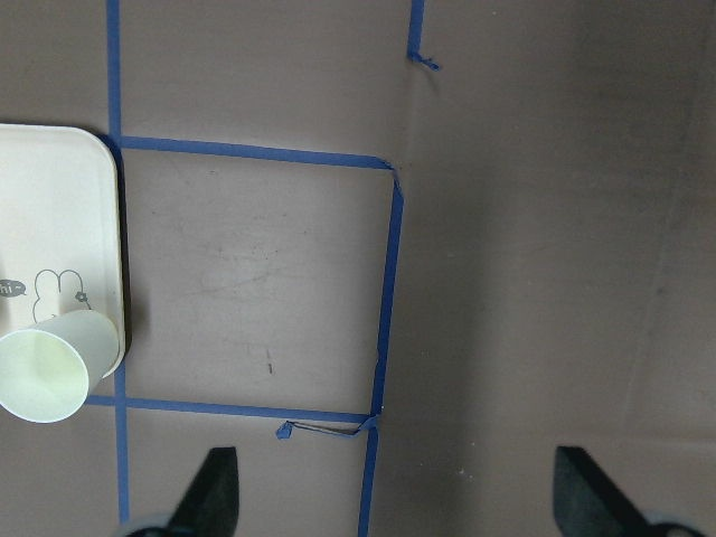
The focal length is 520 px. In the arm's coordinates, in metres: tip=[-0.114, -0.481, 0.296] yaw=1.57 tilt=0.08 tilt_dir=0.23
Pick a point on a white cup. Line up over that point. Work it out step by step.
White cup: at (56, 360)
Spot straight below the gripper: (370, 271)
Error right in the image ≈ -0.277 m
Error up in the image ≈ -0.069 m
Image right, in the arm's axes = (cos(yaw), sin(yaw)) = (cos(1.57), sin(1.57)) = (0.001, 1.000)
Image up, in the arm's axes = (-sin(yaw), cos(yaw)) = (-1.000, 0.001)
Move = error right * image right + error up * image up = -0.277 * (0.001, 1.000) + (-0.069) * (-1.000, 0.001) = (0.069, -0.277) m
Target = tip + move = (-0.114, -0.481) + (0.069, -0.277) = (-0.045, -0.758) m
Distance to move = sqrt(0.069^2 + (-0.277)^2) = 0.285 m
Lined up to begin with (within 0.02 m)? 0.285 >= 0.02, so no
